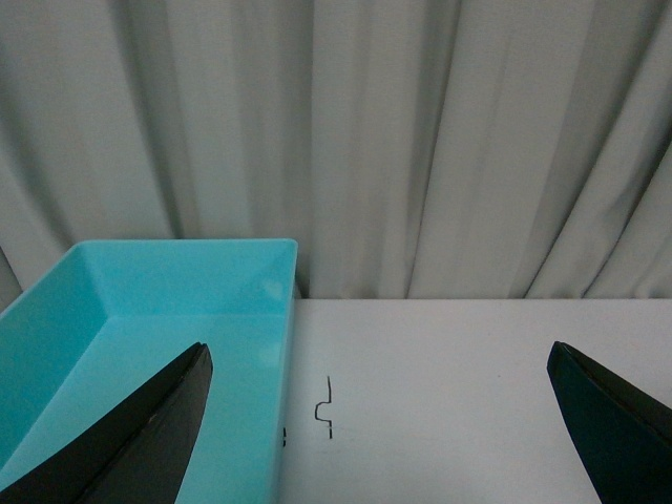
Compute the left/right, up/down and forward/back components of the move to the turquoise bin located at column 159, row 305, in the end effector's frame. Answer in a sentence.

It's 21.6 cm left, 22.4 cm down and 32.1 cm forward in the gripper's frame.

